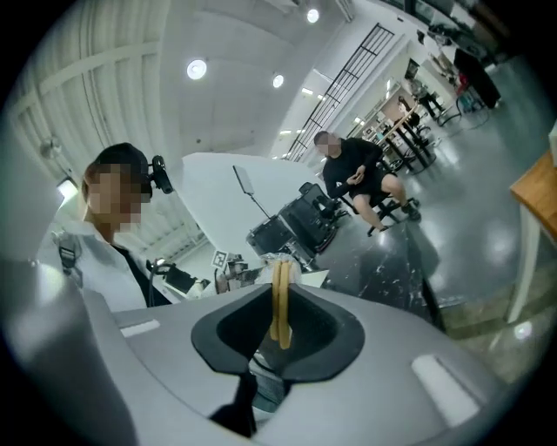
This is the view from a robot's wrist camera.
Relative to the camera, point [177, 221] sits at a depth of 2.61 m.
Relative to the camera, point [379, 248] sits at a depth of 0.35 m.
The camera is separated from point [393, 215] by 1.23 m.
